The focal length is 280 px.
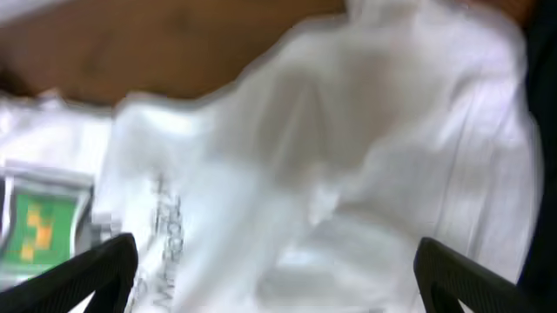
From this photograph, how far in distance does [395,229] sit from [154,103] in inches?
8.51

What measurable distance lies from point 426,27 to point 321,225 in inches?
6.91

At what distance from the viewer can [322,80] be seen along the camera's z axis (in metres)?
0.226

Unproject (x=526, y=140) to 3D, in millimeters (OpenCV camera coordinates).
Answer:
(171, -10, 190)

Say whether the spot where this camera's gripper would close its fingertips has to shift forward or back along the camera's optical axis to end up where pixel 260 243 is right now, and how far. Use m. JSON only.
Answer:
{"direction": "forward", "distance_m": 0.114}

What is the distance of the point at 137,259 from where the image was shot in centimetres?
9.6

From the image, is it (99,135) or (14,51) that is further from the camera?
(14,51)

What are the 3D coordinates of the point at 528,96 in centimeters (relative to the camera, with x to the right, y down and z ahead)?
(17.6, -4.1, 19.4)

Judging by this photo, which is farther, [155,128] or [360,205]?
[155,128]

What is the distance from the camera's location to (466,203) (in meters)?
0.191

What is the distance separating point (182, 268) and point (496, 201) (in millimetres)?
227

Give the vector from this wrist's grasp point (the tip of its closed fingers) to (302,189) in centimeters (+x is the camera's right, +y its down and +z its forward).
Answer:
(2.0, -0.9, 11.7)

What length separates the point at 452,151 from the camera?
19.9 centimetres

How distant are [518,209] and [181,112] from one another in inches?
10.02

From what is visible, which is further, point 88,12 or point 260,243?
point 88,12

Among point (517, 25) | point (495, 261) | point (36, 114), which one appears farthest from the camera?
point (36, 114)

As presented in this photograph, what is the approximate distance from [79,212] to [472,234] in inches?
11.72

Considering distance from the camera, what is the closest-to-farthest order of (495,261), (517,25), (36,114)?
(495,261)
(517,25)
(36,114)

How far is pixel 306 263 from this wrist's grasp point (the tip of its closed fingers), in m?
0.118

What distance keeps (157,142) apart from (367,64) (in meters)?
0.183

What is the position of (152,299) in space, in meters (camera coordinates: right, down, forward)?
(-0.093, 0.109, 0.212)

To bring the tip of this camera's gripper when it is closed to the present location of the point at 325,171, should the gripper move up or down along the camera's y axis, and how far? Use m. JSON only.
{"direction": "up", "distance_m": 0.022}

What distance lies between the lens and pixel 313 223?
20.6 cm

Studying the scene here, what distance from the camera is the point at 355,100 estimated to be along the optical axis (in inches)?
8.63

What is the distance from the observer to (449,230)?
0.189 meters

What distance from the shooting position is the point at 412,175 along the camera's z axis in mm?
201

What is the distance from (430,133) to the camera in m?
0.204
